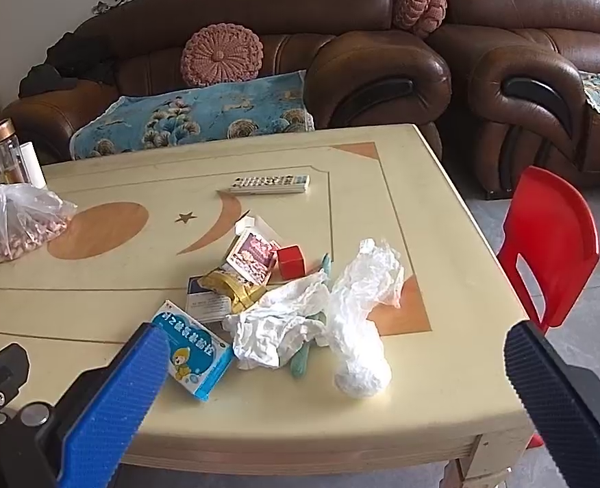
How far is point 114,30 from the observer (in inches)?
71.10

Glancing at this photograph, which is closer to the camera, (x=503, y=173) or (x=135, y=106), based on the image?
(x=503, y=173)

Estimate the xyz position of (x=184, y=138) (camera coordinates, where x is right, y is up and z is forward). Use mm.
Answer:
(-408, 360, 1405)

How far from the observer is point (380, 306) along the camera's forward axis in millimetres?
479

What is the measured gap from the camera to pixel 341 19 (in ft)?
5.67

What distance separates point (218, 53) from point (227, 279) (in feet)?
5.03

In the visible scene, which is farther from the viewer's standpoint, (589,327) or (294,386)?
(589,327)

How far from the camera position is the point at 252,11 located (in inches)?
68.05

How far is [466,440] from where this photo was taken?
0.38 m

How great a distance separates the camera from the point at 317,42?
1.74 metres

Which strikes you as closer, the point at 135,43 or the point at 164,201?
the point at 164,201

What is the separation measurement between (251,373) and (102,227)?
0.46 m

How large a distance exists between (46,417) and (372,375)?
318 mm

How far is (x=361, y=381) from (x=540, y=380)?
0.930ft

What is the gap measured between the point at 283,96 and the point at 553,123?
1.01 m

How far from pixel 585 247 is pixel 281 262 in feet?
1.42

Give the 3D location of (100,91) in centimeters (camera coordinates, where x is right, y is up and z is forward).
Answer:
(-95.9, 69.3, 173.8)

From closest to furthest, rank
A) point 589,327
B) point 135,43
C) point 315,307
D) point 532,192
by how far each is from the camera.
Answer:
1. point 315,307
2. point 532,192
3. point 589,327
4. point 135,43

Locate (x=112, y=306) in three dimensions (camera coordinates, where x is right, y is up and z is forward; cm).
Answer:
(-25.5, -8.8, 53.0)

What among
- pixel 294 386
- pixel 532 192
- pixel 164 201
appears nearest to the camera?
pixel 294 386

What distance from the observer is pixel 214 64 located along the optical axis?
1680 millimetres

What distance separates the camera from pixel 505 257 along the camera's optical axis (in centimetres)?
77.3

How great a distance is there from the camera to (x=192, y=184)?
827 millimetres
